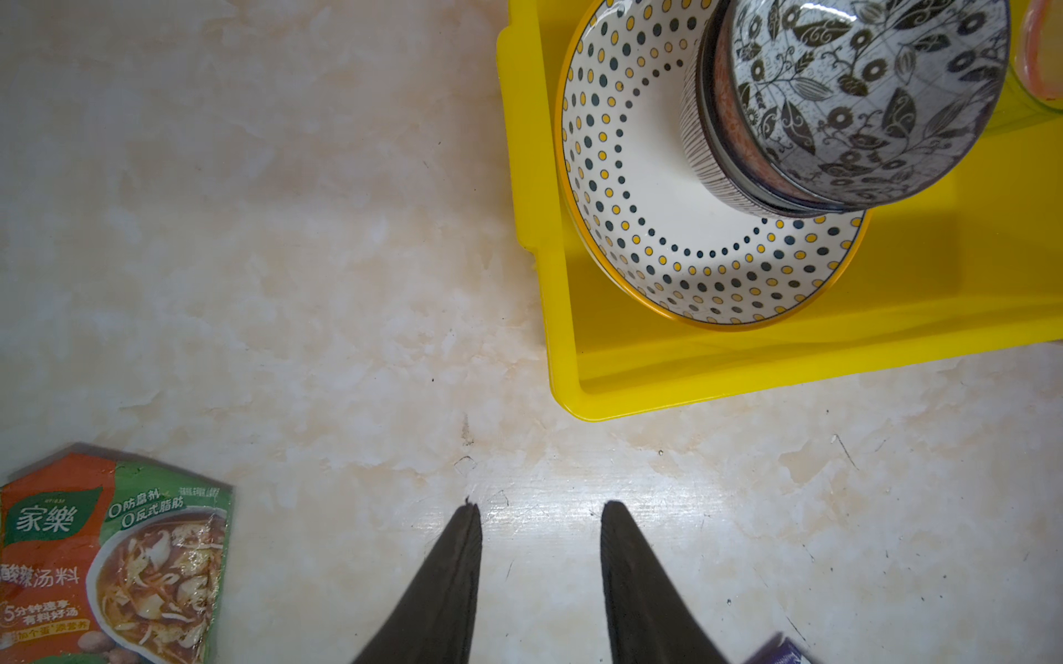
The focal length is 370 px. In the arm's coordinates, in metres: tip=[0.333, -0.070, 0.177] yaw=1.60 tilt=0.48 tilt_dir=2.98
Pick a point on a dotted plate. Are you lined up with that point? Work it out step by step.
Dotted plate: pixel (644, 190)
Going straight down, the gripper lands at: (510, 395)
Offset right in the image ≈ 0.083 m
Offset up in the image ≈ 0.125 m
Image right, in the arm's axes = (cos(yaw), sin(yaw)) = (cos(1.60), sin(1.60)) = (-0.029, 1.000)
Image up, in the arm's axes = (-sin(yaw), cos(yaw)) = (-1.000, -0.029)
Move = offset right · image right + offset up · image up = 0.083 · (-0.029, 1.000) + 0.125 · (-1.000, -0.029) = (-0.127, 0.079) m
Target = tip + move = (0.333, -0.070) + (-0.127, 0.079) = (0.206, 0.009) m
Length of the move = √((-0.127)² + 0.079²) = 0.150 m
Lined up (within 0.02 m)? 0.150 ≥ 0.02, so no
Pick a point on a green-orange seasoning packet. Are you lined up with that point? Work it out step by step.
Green-orange seasoning packet: pixel (109, 563)
Going straight down, the gripper lands at: (510, 395)
Offset right in the image ≈ -0.243 m
Offset up in the image ≈ -0.086 m
Image right, in the arm's axes = (cos(yaw), sin(yaw)) = (cos(1.60), sin(1.60)) = (-0.029, 1.000)
Image up, in the arm's axes = (-sin(yaw), cos(yaw)) = (-1.000, -0.029)
Move = offset right · image right + offset up · image up = -0.243 · (-0.029, 1.000) + (-0.086) · (-1.000, -0.029) = (0.093, -0.241) m
Target = tip + move = (0.333, -0.070) + (0.093, -0.241) = (0.426, -0.311) m
Length of the move = √(0.093² + (-0.241)²) = 0.258 m
Lined up (within 0.02 m)? 0.258 ≥ 0.02, so no
